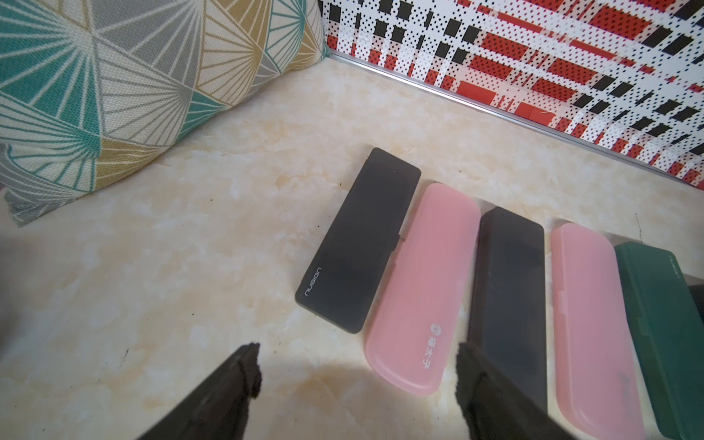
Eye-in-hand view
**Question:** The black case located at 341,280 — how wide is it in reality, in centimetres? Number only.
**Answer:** 6.7

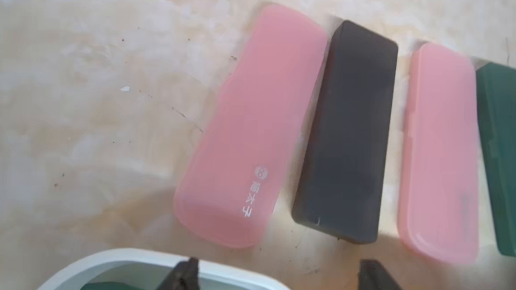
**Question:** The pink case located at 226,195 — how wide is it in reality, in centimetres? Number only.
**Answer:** 7.3

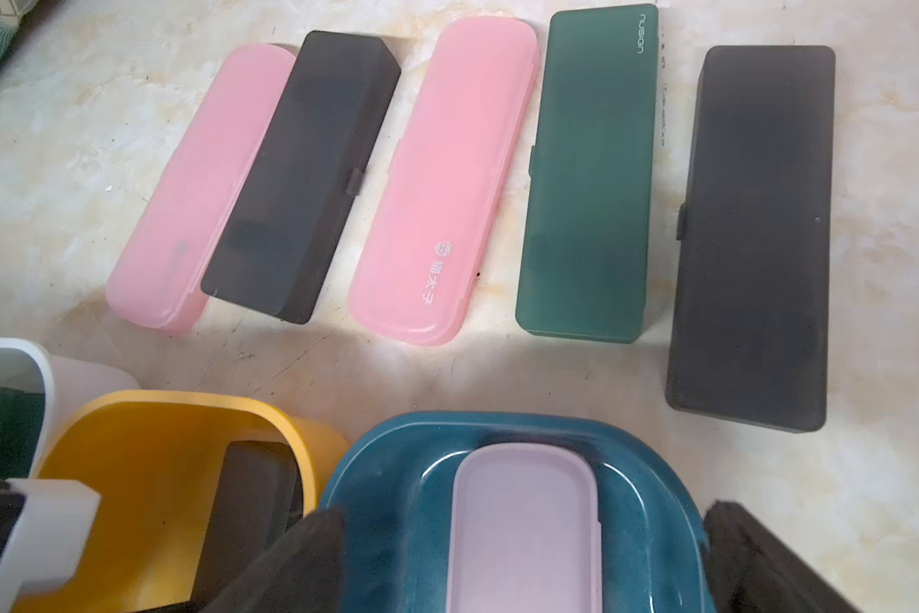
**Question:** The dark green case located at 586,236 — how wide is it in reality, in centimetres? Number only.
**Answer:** 7.3

